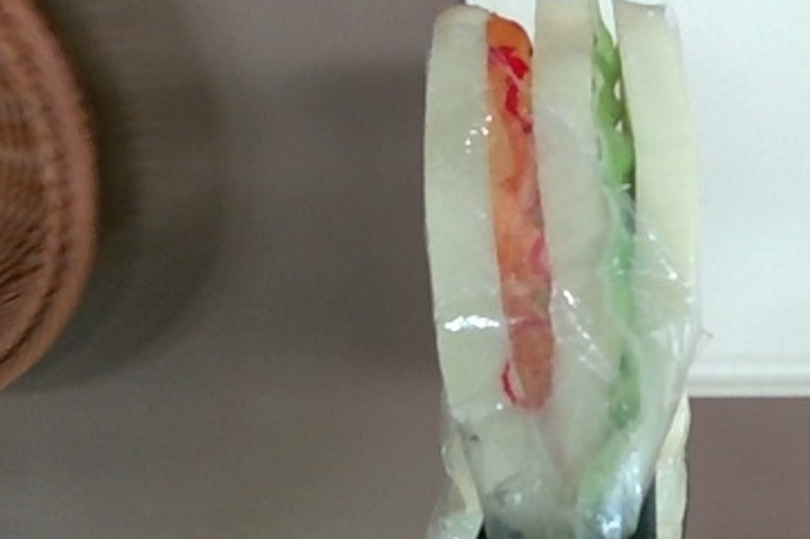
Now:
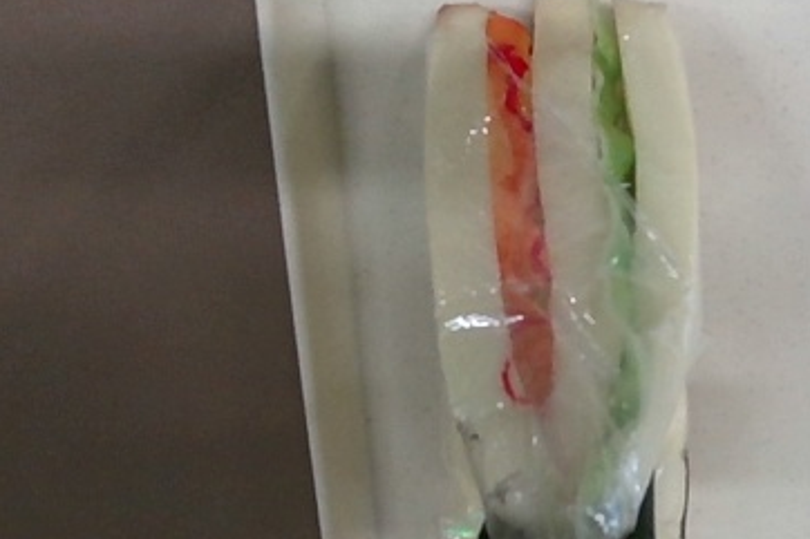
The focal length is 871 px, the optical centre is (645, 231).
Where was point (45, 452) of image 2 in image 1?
[336, 219]
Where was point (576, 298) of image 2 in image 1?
moved
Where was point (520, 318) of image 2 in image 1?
moved
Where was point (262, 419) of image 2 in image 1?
hidden
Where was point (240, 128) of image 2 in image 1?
hidden
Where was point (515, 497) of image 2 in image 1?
moved
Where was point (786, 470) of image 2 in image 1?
[721, 217]
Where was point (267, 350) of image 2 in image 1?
hidden
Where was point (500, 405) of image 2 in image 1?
moved
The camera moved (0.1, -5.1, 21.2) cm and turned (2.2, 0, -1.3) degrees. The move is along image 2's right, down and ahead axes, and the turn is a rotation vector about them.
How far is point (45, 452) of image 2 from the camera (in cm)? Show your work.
Match in image 1: (336, 219)
Lens distortion: small
With the camera's turn undone = (336, 219) rotated by (-2.2, 0, 1.3) degrees = (336, 245)
Parallax in x = 336 - 45 = 291 px
Pixels from centre = 336 - 645 = -309 px
Depth = (focal length * move right - pixels from centre * move ahead) / parallax = (871 * 0.1 - (-309) * 21.2) / 291 = (87.1 - (-6550.8)) / 291 = 6637.9 / 291 = 22.8 cm
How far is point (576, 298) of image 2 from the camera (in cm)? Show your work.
Match in image 1: it moved, so can't triangulate
Depth ~ 14.6 cm
